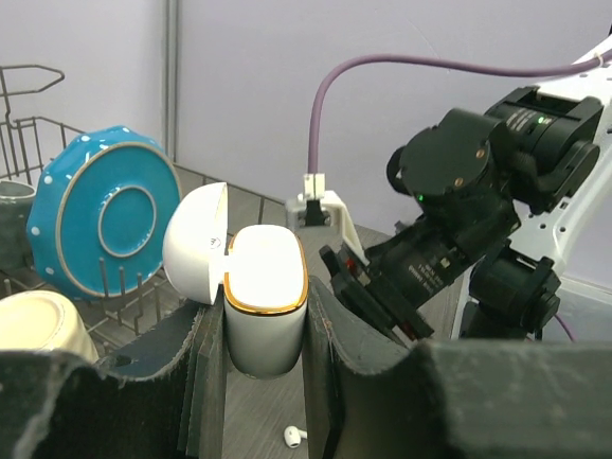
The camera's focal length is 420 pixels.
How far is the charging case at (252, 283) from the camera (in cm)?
11.7
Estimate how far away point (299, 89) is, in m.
0.836
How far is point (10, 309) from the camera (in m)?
0.325
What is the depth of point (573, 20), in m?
0.608
